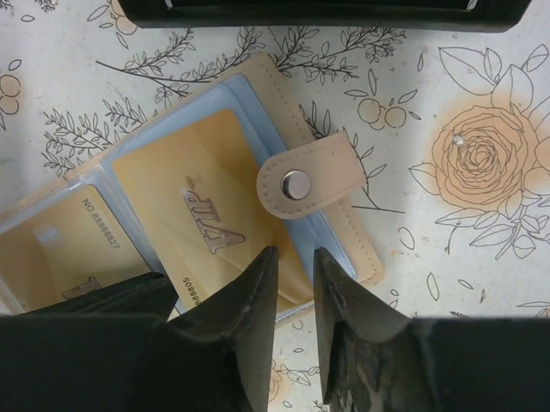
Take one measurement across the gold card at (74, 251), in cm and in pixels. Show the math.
Real span: about 5.7 cm
Edge pixels: (10, 290), (119, 225)
Span in the image = sqrt((119 - 10)^2 + (290 - 225)^2) = 127 px
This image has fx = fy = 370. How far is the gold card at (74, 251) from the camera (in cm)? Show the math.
Depth = focal length * real span / span in the image = 370 * 5.7 / 127 = 16.6 cm
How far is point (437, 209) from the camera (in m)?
0.152
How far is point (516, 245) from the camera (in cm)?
15.2
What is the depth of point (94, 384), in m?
0.030
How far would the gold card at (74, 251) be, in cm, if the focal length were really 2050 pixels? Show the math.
Depth = focal length * real span / span in the image = 2050 * 5.7 / 127 = 92.0 cm
